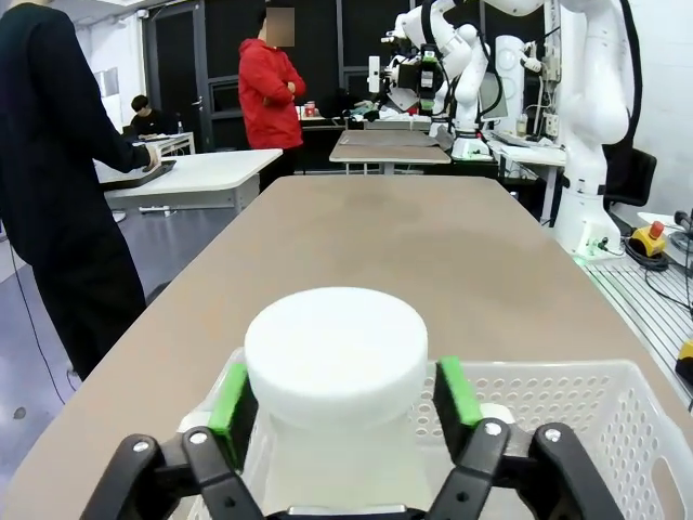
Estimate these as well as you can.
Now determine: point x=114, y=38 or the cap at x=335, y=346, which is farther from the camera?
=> point x=114, y=38
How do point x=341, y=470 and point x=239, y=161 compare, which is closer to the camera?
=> point x=341, y=470
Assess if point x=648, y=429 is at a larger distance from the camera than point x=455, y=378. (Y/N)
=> Y
